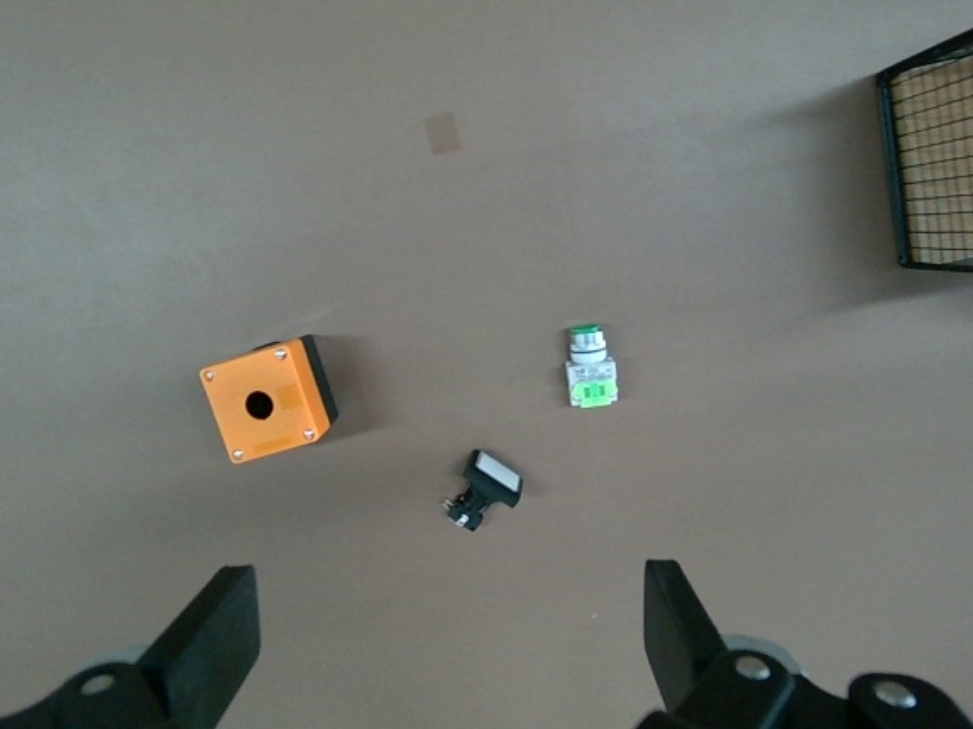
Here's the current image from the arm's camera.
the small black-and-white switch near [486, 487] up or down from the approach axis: down
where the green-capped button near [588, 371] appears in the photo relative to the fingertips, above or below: above
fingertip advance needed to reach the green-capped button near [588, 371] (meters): 0.357
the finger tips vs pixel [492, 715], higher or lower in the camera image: higher
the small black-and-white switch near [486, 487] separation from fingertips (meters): 0.367
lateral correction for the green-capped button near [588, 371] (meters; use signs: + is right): +0.082
